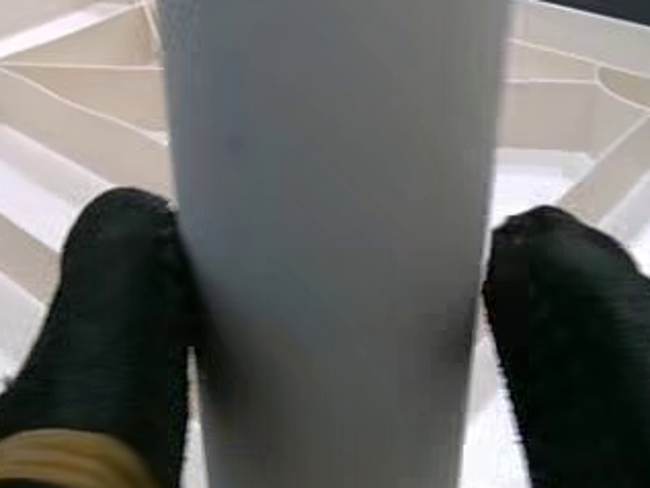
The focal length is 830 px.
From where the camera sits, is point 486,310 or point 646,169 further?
point 646,169

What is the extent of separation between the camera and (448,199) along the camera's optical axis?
84mm

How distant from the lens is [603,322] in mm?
76

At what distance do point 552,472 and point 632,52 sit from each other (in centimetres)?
36.9

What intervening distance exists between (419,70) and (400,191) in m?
0.01

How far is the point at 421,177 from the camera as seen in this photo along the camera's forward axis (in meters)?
0.08

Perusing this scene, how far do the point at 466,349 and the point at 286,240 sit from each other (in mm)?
28

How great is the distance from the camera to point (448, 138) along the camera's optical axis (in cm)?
8.1

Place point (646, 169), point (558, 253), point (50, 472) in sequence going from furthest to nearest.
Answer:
point (646, 169) > point (558, 253) > point (50, 472)

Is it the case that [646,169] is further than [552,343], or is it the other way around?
[646,169]

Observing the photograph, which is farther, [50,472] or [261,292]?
[261,292]

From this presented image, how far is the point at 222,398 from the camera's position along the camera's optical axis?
3.70 inches

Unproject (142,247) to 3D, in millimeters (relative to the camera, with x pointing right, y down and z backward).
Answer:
(-19, 0, -85)

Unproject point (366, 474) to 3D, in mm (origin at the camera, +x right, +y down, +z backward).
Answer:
(5, 26, -95)

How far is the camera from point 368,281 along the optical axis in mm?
85

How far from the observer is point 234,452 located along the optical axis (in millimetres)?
97

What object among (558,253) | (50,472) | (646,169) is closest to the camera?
(50,472)

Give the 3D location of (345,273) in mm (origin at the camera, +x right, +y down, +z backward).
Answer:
(2, 3, -83)

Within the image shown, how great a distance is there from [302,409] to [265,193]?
0.03m

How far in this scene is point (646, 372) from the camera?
70 millimetres

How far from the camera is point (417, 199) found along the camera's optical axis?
82mm
